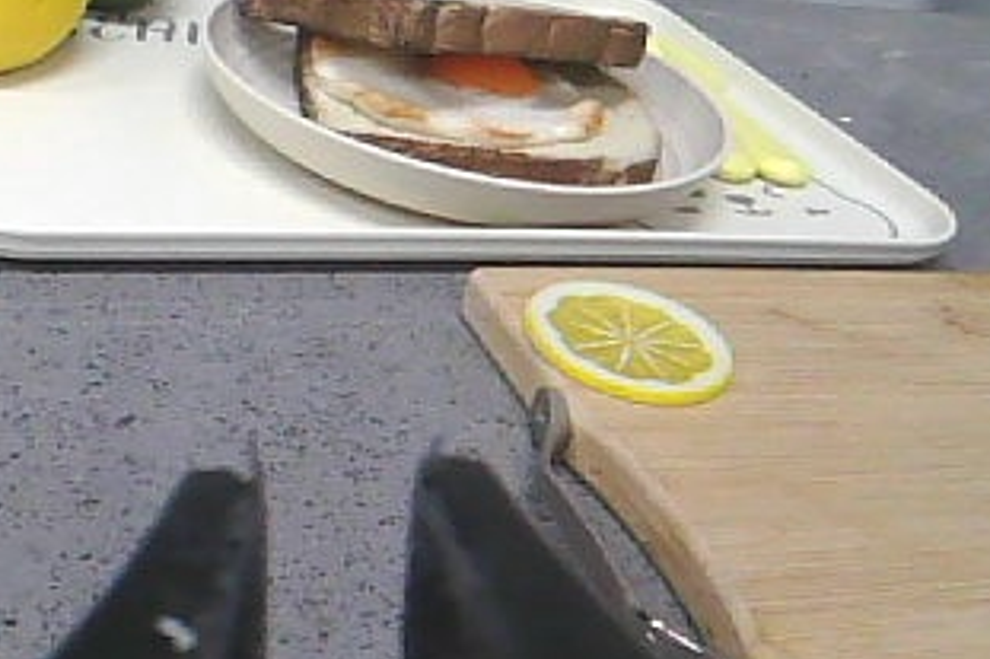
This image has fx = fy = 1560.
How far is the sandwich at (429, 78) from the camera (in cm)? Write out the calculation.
Real size: about 13.7 cm
Opposite edges: (295, 60), (645, 109)
Size in pixels = sqrt((645 - 295)^2 + (109 - 60)^2) = 353 px
Depth = focal length * real size / size in pixels = 1560 * 13.7 / 353 = 60.5 cm
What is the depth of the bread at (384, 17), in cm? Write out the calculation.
Real size: about 15.3 cm
Opposite edges: (235, 0), (643, 48)
Size in pixels = sqrt((643 - 235)^2 + (48 - 0)^2) = 411 px
Depth = focal length * real size / size in pixels = 1560 * 15.3 / 411 = 58.1 cm
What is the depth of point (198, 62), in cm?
61.4
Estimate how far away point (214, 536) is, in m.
0.105
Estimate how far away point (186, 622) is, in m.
0.092
